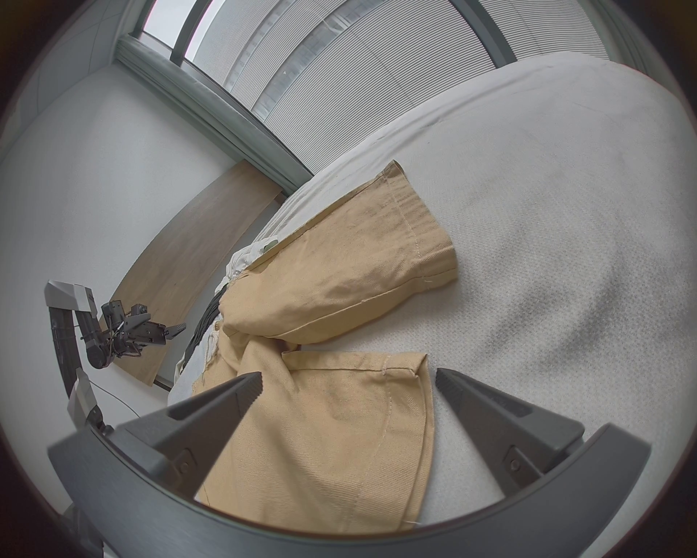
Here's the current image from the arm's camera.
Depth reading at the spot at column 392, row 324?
Close to 0.110m.
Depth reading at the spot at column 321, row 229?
Close to 0.300m.
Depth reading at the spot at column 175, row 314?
Close to 0.721m.
